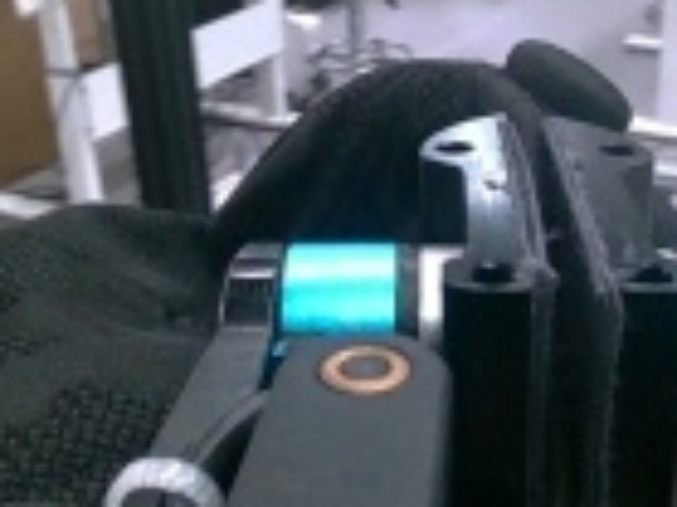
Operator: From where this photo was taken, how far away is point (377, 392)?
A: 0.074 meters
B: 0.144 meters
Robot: A: 0.074 meters
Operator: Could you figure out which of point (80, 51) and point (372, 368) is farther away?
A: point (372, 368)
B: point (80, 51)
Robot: B: point (80, 51)
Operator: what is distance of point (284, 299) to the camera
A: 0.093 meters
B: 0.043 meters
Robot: A: 0.093 meters
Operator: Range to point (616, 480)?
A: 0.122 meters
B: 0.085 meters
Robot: B: 0.085 meters
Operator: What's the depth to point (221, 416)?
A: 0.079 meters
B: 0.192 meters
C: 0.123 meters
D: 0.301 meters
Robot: A: 0.079 meters
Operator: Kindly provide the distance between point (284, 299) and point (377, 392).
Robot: 0.021 meters
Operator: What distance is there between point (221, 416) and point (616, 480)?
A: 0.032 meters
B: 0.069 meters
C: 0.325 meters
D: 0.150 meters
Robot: A: 0.032 meters
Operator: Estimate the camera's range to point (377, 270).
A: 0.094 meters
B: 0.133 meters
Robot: A: 0.094 meters
